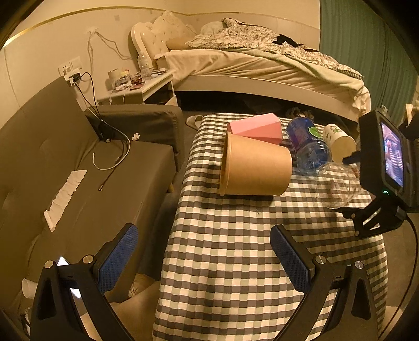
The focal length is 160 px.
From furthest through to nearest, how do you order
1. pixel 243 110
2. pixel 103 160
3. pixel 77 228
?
pixel 243 110 → pixel 103 160 → pixel 77 228

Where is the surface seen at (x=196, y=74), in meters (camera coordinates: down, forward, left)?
(-0.835, 1.095, 0.060)

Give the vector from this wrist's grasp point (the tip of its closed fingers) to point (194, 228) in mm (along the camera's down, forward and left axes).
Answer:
(31, 78, 12)

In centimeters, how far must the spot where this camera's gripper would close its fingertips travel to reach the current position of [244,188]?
8.6

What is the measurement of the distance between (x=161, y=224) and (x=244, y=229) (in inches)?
25.17

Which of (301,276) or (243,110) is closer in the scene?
(301,276)

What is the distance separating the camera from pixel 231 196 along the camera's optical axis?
238 mm

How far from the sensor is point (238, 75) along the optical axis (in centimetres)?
102.6

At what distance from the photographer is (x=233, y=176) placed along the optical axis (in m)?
0.184

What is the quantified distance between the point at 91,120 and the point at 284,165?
2.948ft

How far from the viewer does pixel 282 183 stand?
0.620 feet

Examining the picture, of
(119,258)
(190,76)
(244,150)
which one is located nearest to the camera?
(119,258)

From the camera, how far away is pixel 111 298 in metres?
0.321

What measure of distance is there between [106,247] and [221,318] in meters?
0.154

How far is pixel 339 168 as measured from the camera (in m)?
0.257

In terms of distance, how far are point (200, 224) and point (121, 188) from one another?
42.8 centimetres

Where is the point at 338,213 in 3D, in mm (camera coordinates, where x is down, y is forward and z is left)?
(57, 198, -229)

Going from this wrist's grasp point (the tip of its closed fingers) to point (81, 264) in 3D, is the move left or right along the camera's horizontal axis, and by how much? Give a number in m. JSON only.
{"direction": "left", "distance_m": 0.064}

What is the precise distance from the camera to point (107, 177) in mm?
561

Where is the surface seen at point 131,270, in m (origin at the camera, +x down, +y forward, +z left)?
(0.290, 0.419, 0.231)

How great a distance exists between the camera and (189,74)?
43.14 inches

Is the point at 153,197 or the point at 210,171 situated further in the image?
the point at 153,197

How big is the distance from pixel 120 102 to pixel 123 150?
0.378 meters

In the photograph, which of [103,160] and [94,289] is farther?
[103,160]

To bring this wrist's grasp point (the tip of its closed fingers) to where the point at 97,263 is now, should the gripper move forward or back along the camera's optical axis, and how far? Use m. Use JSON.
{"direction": "back", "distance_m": 0.069}

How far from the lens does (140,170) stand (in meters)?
0.575

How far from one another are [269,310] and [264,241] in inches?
3.72
